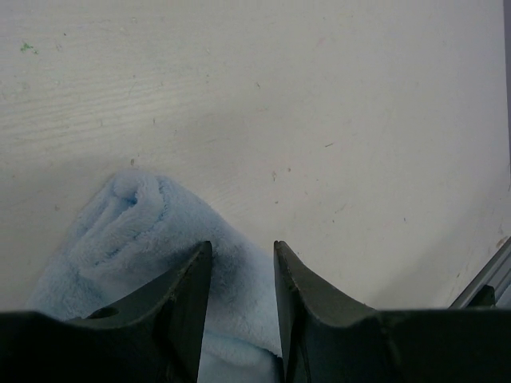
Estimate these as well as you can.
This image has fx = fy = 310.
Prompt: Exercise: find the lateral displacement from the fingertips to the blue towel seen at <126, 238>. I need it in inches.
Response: From here, 1.9 inches to the left.

